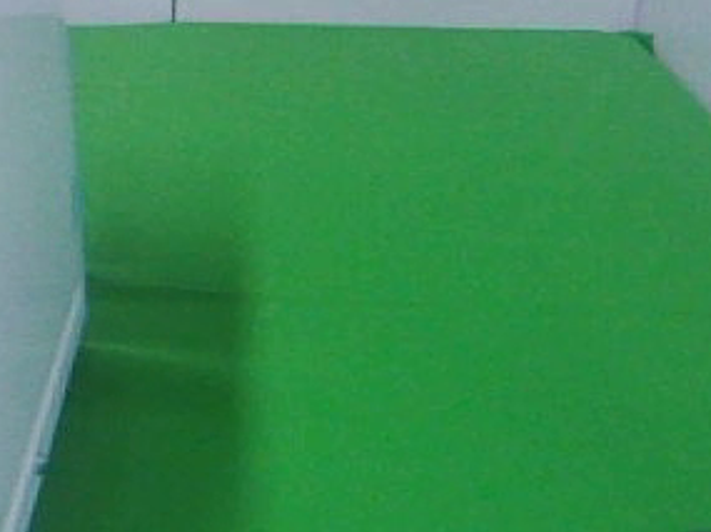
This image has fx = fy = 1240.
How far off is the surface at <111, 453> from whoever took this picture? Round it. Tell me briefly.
It's about 40 centimetres away.

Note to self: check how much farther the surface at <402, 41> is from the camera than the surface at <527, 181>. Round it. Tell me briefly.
Roughly 21 centimetres farther from the camera.

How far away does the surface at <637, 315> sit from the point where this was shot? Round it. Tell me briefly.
It's 51 centimetres away.

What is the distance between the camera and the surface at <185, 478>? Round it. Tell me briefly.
Roughly 39 centimetres.

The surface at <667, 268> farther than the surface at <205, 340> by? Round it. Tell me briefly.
Something like 9 centimetres.

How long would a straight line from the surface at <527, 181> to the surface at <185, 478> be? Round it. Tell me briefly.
About 31 centimetres apart.

